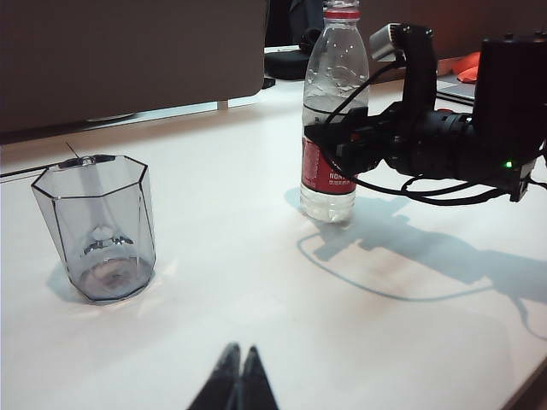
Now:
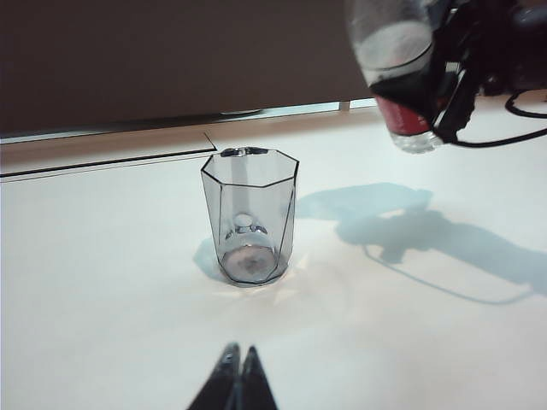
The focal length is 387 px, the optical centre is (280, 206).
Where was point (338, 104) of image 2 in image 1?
[215, 104]
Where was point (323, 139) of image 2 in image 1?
[200, 140]
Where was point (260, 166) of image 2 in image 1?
[109, 174]
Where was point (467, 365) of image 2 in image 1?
[324, 340]
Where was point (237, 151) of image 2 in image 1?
[80, 161]
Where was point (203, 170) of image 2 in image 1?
[34, 185]
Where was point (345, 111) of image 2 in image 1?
[223, 110]
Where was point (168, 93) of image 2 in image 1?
[20, 103]
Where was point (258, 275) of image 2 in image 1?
[121, 289]
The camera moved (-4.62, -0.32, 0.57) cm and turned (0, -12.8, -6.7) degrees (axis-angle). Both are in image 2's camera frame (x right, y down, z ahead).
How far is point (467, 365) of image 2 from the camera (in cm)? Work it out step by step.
Same point in image 1: (324, 340)
Lens distortion: small
Without the rotation = (324, 340) rotated by (0, 12.8, 6.7) degrees = (398, 356)
Disparity in x = 398 − 467 = -69 px
Pixels from centre = 398 − 280 = 118 px
Depth = (focal length × move right − pixels from centre × move ahead) / disparity = (387 × (-4.62) − 118 × 0.57) / (-69) = (-1787.94 − 67.26) / (-69) = -1855.2 / (-69) = 26.9 cm
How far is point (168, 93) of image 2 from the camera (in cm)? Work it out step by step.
Same point in image 1: (20, 103)
Lens distortion: small
Without the rotation = (20, 103) rotated by (0, 12.8, 6.7) degrees = (142, 92)
Disparity in x = 142 − 168 = -26 px
Pixels from centre = 142 − 280 = -138 px
Depth = (focal length × move right − pixels from centre × move ahead) / disparity = (387 × (-4.62) − (-138) × 0.57) / (-26) = (-1787.94 − (-78.66)) / (-26) = -1709.28 / (-26) = 65.7 cm
